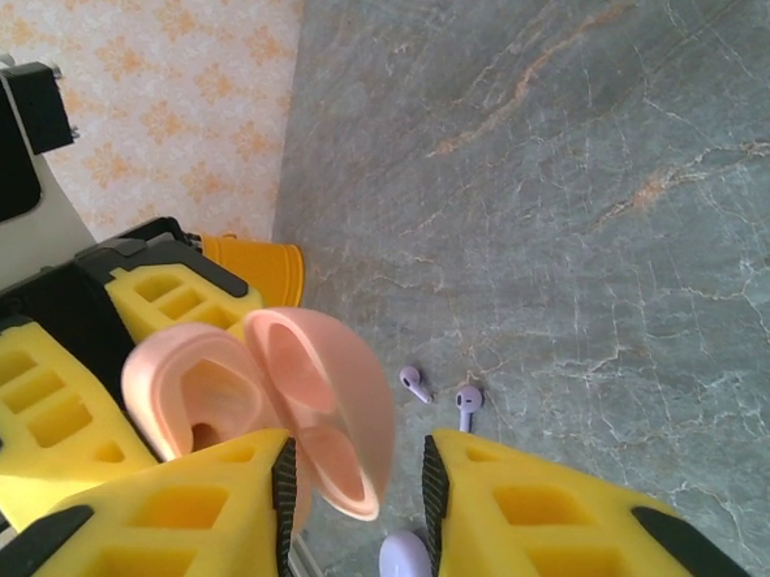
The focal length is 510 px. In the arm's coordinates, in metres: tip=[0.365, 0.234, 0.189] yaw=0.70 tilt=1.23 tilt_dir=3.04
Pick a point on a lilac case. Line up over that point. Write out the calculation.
Lilac case: at (407, 558)
Where the gripper would land: (367, 451)
Error right in the picture ≈ -0.232 m, after correcting for the viewing angle (in raw pixels, the point is right of the landing spot)
Error up in the picture ≈ -0.087 m
Picture right, in the arm's axes = (cos(yaw), sin(yaw)) = (cos(0.70), sin(0.70)) = (0.765, 0.644)
Picture up, in the arm's axes = (-sin(yaw), cos(yaw)) = (-0.644, 0.765)
Move = error right · picture right + error up · picture up = -0.232 · (0.765, 0.644) + (-0.087) · (-0.644, 0.765) = (-0.121, -0.216) m
Target = tip + move = (0.365, 0.234) + (-0.121, -0.216) = (0.244, 0.018) m
Length of the move = √((-0.121)² + (-0.216)²) = 0.248 m
Lined up to begin with (within 0.02 m)? 0.248 ≥ 0.02, so no
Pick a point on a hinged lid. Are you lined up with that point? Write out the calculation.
Hinged lid: at (327, 401)
Where the gripper would land: (367, 451)
Error right in the picture ≈ -0.006 m
Error up in the picture ≈ 0.009 m
Picture right, in the arm's axes = (cos(yaw), sin(yaw)) = (cos(0.70), sin(0.70)) = (0.765, 0.644)
Picture up, in the arm's axes = (-sin(yaw), cos(yaw)) = (-0.644, 0.765)
Move = error right · picture right + error up · picture up = -0.006 · (0.765, 0.644) + 0.009 · (-0.644, 0.765) = (-0.010, 0.003) m
Target = tip + move = (0.365, 0.234) + (-0.010, 0.003) = (0.355, 0.237) m
Length of the move = √((-0.010)² + 0.003²) = 0.010 m
Lined up (within 0.02 m)? 0.010 < 0.02, so yes
